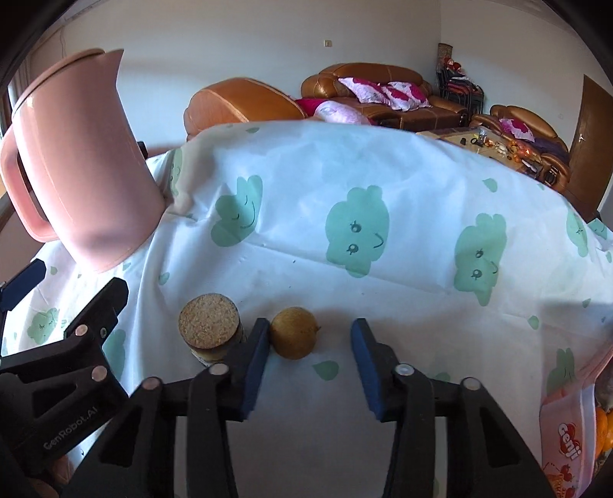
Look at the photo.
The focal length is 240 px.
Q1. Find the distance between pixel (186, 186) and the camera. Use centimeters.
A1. Around 20.6 centimeters.

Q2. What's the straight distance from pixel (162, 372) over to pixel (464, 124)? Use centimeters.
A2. Close to 366.8 centimeters.

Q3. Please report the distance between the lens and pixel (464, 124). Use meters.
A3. That's 2.274 meters.

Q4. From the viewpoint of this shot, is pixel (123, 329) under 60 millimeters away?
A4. no

